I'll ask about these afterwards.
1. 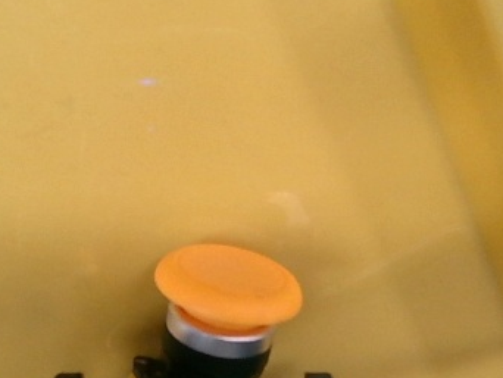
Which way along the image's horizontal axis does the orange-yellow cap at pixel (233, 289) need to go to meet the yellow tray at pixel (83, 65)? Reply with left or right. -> Left
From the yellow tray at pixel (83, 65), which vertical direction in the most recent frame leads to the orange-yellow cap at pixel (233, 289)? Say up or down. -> Down
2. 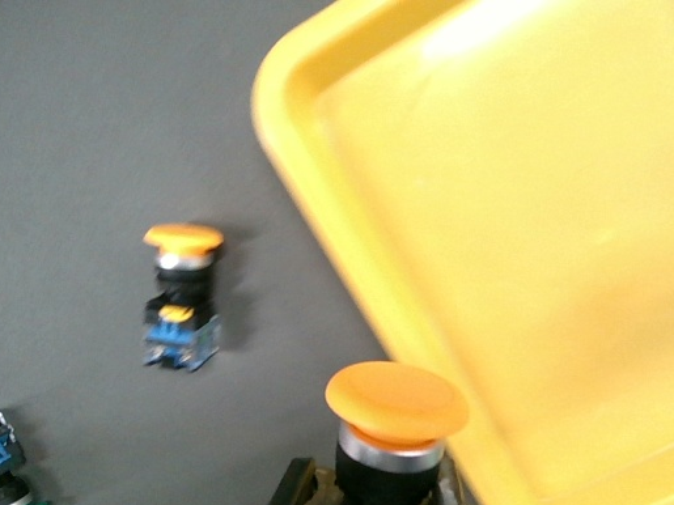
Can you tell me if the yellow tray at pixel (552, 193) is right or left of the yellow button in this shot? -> Right
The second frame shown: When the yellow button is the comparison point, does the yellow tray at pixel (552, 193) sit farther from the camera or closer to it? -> Farther
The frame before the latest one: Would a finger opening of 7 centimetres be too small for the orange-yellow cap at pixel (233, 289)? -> Nope
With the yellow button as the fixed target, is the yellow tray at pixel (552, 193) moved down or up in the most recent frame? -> Down
